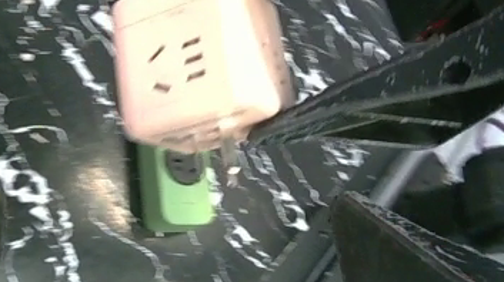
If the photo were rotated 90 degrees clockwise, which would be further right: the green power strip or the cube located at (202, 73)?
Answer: the cube
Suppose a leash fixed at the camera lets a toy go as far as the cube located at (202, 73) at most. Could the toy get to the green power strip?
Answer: no
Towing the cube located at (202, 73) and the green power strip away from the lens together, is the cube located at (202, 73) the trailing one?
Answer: yes
